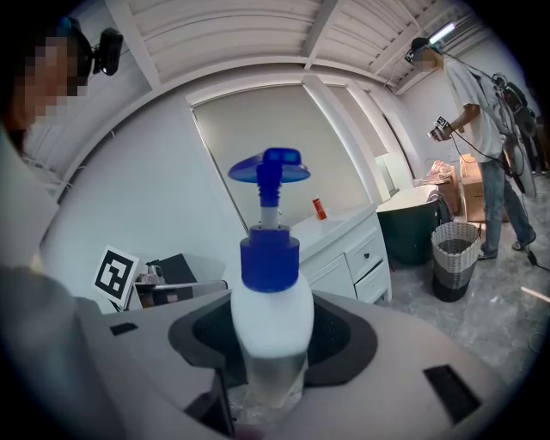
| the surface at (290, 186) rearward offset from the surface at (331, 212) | 200 millimeters |
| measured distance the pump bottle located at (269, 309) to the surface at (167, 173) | 1296 millimeters |
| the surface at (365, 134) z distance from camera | 1579 millimeters |
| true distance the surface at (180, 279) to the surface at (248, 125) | 1531 millimeters |
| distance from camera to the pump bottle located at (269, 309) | 68 millimeters |
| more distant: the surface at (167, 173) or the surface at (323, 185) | The surface at (323, 185) |
